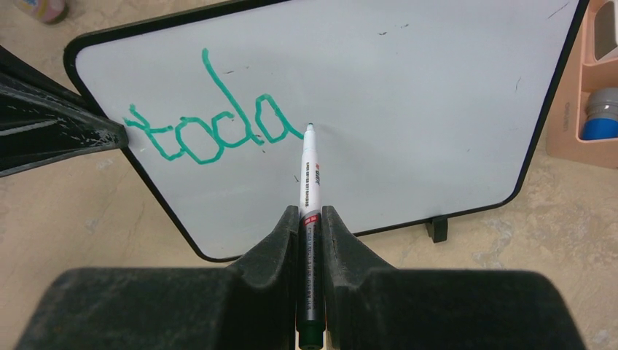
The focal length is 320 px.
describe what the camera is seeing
A gripper is holding a marker against a whiteboard with green handwriting on it, on a tan, stone-look surface, with part of a pinkish tray at the right.
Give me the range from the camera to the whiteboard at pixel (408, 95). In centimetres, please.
20.8
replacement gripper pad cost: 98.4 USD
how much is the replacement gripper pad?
98.4 USD
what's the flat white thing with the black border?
It's a whiteboard.
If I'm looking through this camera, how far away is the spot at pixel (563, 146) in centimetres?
30.7
